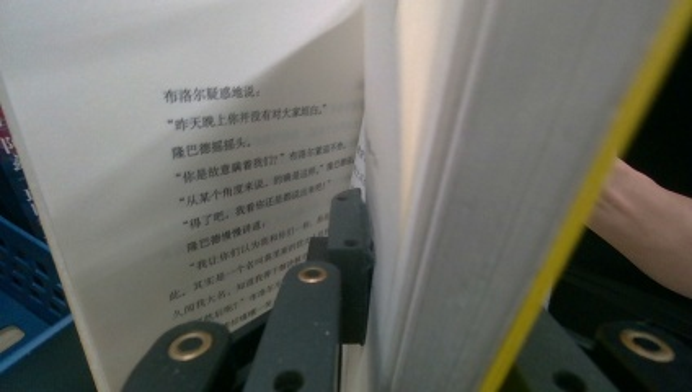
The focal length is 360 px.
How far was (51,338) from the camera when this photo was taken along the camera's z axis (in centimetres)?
14.8

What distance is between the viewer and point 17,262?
21.1 centimetres

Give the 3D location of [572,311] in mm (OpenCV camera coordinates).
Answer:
(279, 142, 435)

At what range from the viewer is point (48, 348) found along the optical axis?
147mm

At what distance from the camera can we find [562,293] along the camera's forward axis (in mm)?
435

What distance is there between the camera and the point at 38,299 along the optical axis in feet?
0.741

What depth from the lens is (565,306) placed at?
17.27 inches

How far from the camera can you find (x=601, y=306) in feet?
1.355

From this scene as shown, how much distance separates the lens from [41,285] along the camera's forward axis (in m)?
0.213

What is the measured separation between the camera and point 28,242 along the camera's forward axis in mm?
191
